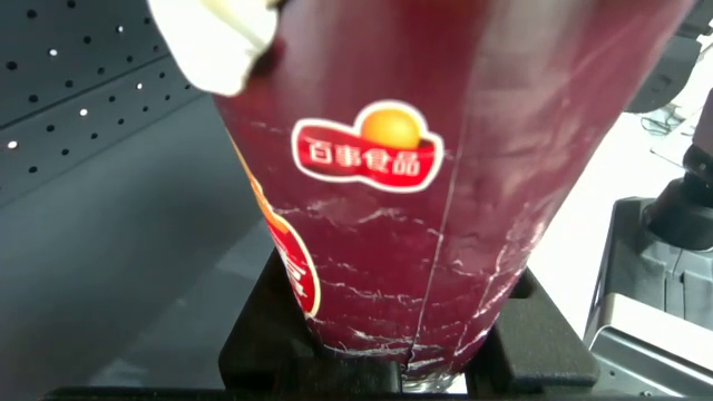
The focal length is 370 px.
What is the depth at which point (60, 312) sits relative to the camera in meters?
0.237

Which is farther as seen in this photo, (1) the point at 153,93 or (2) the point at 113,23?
(1) the point at 153,93

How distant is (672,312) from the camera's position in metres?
0.408

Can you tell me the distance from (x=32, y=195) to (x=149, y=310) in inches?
5.51

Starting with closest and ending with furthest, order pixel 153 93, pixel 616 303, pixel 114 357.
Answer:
1. pixel 114 357
2. pixel 153 93
3. pixel 616 303

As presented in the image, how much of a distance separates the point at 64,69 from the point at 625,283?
58.4cm

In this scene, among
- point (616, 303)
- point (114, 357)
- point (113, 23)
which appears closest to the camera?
point (114, 357)

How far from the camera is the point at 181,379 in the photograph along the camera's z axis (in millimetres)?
223

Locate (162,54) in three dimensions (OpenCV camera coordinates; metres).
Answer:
(-0.175, -0.136, 0.324)

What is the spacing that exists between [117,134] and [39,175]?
68 mm

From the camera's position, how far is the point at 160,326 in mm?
242

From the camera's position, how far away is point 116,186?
0.994 feet

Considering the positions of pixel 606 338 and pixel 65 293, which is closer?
pixel 65 293

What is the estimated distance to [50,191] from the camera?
0.287 metres

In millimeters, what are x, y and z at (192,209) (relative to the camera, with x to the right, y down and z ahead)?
(-139, 4, 304)

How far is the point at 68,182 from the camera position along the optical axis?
295mm

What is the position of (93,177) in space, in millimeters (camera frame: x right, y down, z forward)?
(-222, -23, 303)

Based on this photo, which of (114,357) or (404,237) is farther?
(114,357)

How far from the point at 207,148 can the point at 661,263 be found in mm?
539

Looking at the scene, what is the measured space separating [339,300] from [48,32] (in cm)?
30.3

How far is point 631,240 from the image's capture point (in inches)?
18.40

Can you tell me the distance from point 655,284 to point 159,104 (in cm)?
57.8

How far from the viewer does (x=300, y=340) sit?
73 millimetres
